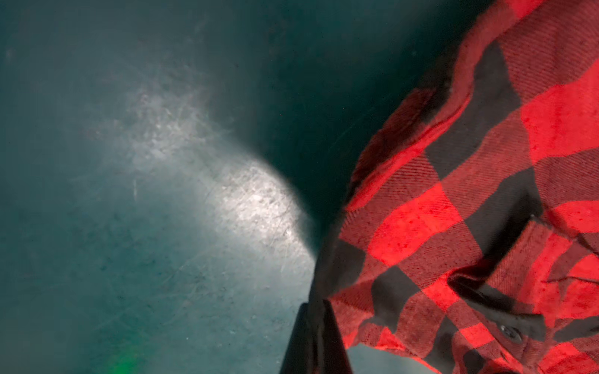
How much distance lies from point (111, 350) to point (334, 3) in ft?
0.628

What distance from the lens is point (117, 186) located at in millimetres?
96

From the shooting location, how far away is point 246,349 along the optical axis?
164 mm

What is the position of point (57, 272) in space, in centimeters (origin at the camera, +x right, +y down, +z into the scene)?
(-10.3, 3.4, 11.4)

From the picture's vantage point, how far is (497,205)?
0.112 m

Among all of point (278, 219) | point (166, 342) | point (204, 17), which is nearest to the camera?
point (204, 17)

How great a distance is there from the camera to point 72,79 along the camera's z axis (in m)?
0.077

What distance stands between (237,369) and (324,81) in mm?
182

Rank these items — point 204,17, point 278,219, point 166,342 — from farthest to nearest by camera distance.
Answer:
1. point 166,342
2. point 278,219
3. point 204,17

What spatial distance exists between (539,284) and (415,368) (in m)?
0.117

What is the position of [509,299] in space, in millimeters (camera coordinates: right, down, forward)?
(111, 55, 127)

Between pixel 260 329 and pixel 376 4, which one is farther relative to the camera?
pixel 260 329

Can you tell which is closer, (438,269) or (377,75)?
(377,75)

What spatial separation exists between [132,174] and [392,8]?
103 mm

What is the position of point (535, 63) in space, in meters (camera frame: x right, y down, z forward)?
(0.079, -0.039, 0.077)

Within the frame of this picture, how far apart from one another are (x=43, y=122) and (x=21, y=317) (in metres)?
0.099

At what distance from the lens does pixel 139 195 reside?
99 mm

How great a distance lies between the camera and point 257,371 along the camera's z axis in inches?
7.07

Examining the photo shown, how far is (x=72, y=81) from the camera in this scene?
7.7 cm

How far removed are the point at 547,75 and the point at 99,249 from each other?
0.591ft

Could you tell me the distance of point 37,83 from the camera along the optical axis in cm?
7.7

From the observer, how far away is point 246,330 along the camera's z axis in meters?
0.153

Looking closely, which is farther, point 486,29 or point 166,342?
point 166,342
